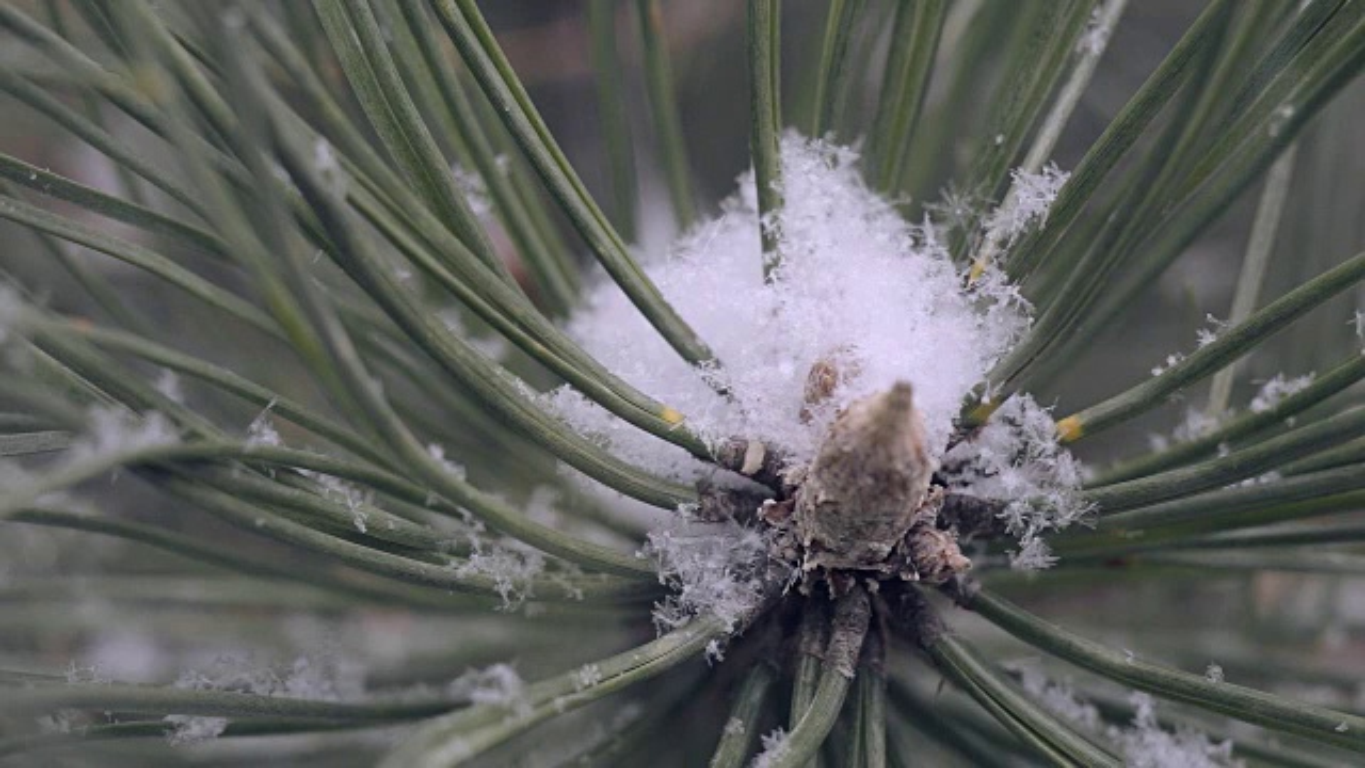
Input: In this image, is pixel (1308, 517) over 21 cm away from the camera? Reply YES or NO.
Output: NO
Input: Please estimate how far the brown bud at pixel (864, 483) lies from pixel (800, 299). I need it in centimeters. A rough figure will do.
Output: About 2 cm.
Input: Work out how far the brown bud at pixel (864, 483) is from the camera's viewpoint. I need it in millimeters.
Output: I'd say 114 mm.
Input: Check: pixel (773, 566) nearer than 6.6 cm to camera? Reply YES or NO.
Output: NO
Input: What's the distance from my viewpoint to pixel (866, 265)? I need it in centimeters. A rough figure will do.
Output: The camera is 13 cm from pixel (866, 265).
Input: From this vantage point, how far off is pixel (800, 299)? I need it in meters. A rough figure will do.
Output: It's about 0.13 m away.
